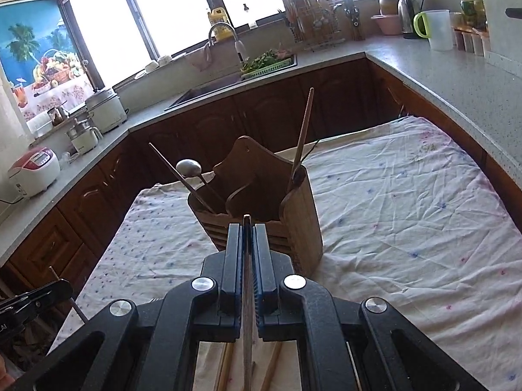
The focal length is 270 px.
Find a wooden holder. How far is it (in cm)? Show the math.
Position in the image: (251, 178)
Edge pixels: (211, 180), (322, 241)
Apparent size = √((322 - 211)² + (241 - 180)²) = 127 px
True size ≈ 17.4 cm
Depth = focal length · true size / apparent size = 270 · 17.4 / 127 = 37.0 cm
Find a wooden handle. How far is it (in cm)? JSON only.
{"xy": [227, 356], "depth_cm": 25.5}
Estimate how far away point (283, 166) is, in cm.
30.6
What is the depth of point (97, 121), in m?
1.72
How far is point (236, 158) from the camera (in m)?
0.34
